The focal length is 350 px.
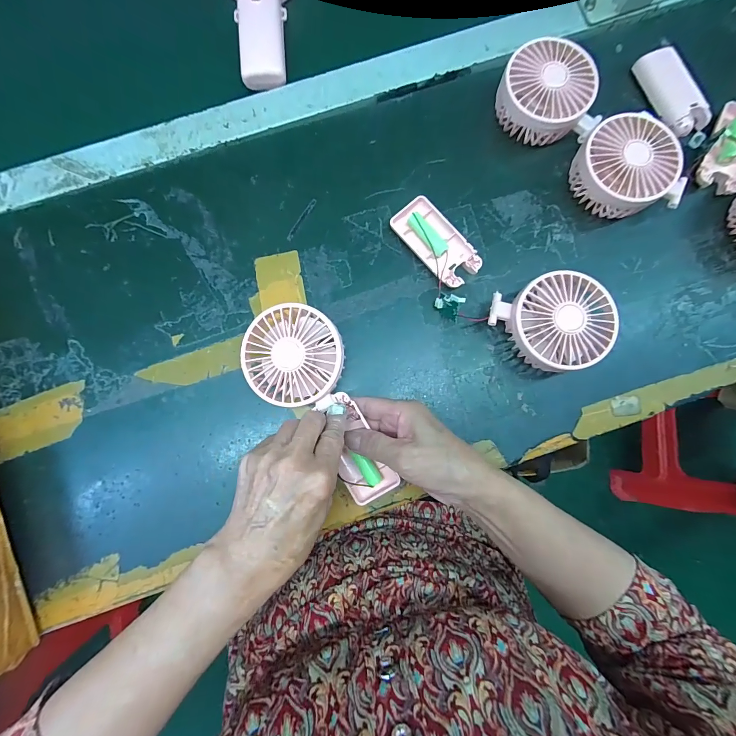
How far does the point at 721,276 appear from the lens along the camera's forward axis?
35.4cm

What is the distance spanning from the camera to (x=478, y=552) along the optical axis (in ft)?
1.298

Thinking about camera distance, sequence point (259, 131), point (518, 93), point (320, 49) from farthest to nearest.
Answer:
point (320, 49) → point (259, 131) → point (518, 93)

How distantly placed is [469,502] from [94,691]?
254mm

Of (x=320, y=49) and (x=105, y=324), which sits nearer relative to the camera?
(x=105, y=324)

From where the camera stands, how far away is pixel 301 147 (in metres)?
0.366

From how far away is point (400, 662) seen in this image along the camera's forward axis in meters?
0.224

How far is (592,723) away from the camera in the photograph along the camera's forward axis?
18.4cm

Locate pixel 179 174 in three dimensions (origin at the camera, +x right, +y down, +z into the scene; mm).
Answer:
(-196, -200, 364)

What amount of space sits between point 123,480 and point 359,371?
24.4 centimetres

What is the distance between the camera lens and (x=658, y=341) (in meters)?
0.344

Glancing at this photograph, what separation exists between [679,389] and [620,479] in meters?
0.878

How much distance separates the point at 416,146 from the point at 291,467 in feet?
1.131

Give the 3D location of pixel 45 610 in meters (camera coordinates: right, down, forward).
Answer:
(-0.288, 0.217, 0.313)

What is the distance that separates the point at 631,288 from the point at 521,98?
0.213m

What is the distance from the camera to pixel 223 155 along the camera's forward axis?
1.197 feet

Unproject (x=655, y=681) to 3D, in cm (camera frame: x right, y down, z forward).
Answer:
(17.7, 19.3, 21.6)

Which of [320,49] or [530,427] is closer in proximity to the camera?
[530,427]

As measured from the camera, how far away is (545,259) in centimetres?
35.6

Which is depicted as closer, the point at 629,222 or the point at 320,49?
the point at 629,222

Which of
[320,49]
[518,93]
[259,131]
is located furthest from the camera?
[320,49]

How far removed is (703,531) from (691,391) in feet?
4.047

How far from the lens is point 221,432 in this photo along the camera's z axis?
0.328 metres
